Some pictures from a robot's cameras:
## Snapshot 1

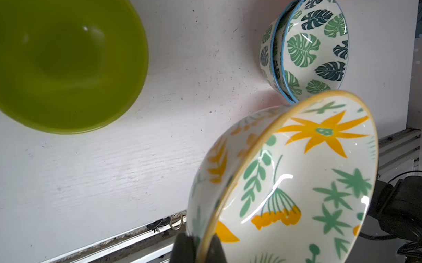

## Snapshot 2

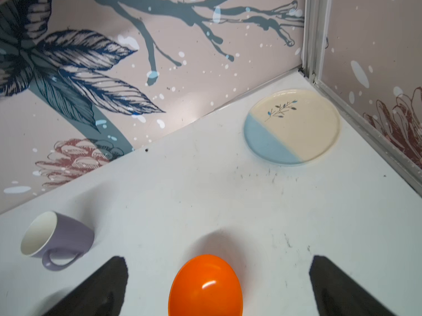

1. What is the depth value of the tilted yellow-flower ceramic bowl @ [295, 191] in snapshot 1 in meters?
0.158 meters
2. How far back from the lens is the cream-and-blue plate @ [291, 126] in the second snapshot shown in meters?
0.429 meters
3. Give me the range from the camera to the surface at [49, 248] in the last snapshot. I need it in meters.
0.363 meters
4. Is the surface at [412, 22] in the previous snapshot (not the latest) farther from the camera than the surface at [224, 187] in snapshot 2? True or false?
True
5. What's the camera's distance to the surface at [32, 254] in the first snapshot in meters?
0.217 meters
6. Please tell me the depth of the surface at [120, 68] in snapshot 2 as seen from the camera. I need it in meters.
0.457 meters
